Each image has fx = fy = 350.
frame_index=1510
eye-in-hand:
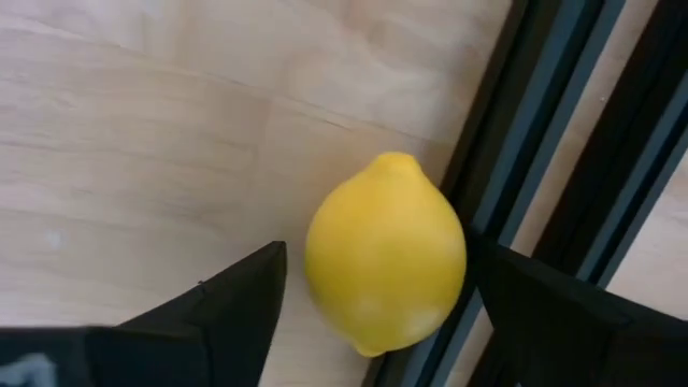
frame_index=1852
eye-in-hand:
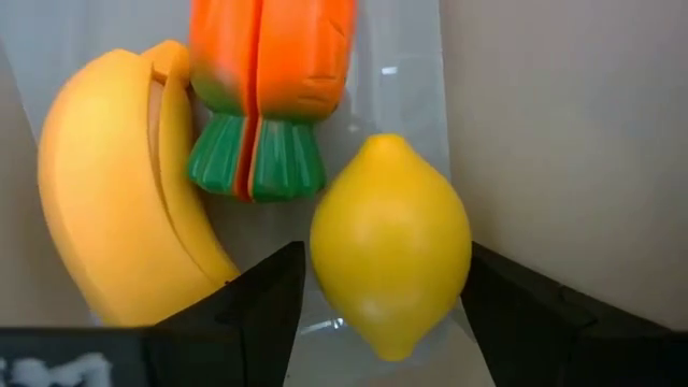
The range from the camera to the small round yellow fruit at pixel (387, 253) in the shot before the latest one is 8 cm.
